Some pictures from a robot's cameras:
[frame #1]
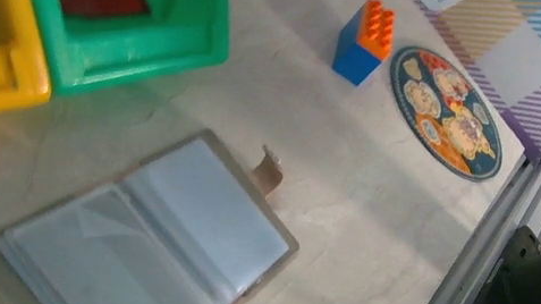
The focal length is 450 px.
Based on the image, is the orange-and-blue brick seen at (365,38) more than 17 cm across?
no
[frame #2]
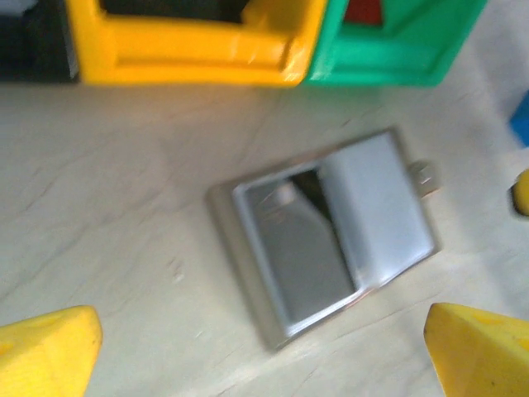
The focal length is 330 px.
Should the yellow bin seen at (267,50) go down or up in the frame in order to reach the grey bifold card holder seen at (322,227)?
down
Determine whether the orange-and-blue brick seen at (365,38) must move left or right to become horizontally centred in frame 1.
left
